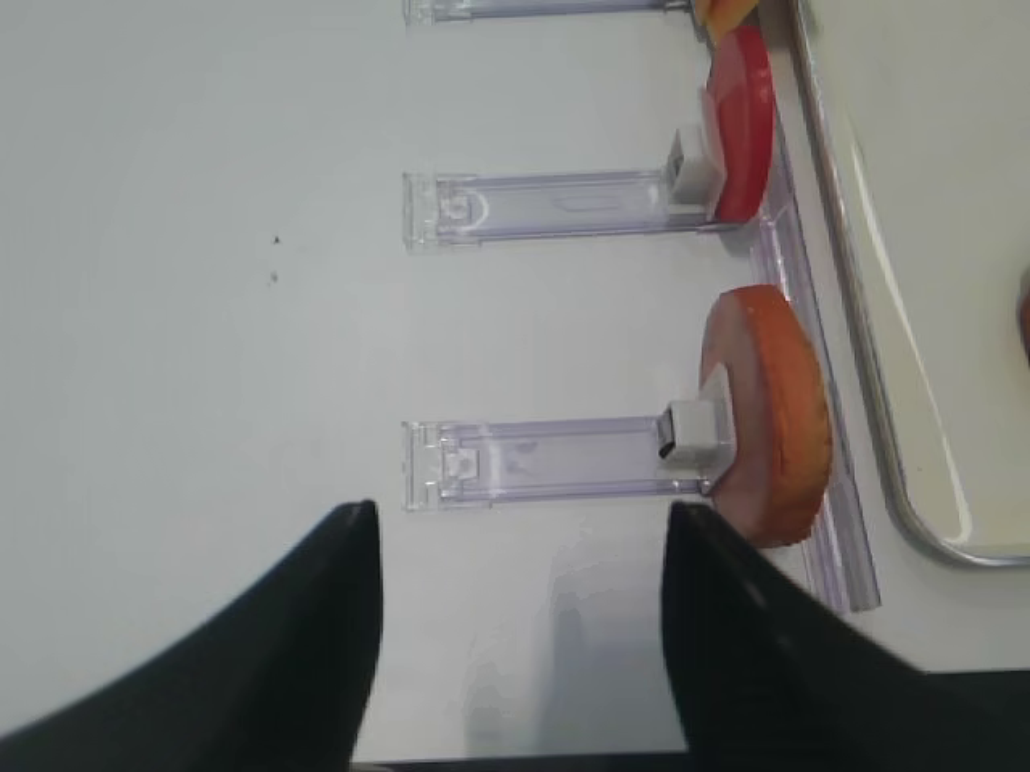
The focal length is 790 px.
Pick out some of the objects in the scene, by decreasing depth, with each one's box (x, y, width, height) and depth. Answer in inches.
clear plastic rail: [404, 169, 314, 80]; 15.2 in
clear plastic rail: [406, 417, 296, 93]; 13.3 in
red round disc: [707, 26, 69, 196]; 12.7 in
clear plastic rail: [752, 125, 128, 486]; 12.5 in
orange round disc: [700, 285, 132, 262]; 9.8 in

